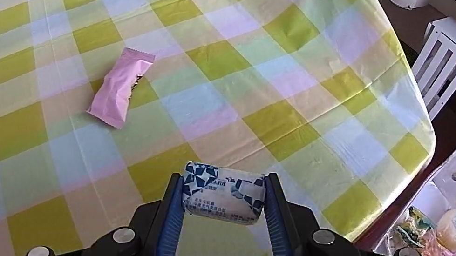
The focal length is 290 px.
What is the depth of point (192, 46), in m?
0.330
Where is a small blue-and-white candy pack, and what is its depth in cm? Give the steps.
Position in the image: (214, 192)
Edges: (217, 217), (227, 168)
Size in pixels = sqrt((227 - 217)**2 + (217 - 168)**2) = 50 px
True size ~ 2.1 cm
Distance = focal length * true size / size in pixels = 290 * 2.1 / 50 = 12.2 cm
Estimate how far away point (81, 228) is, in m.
0.176
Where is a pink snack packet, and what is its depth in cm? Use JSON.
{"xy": [111, 101], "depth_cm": 23.7}
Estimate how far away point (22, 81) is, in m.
0.260
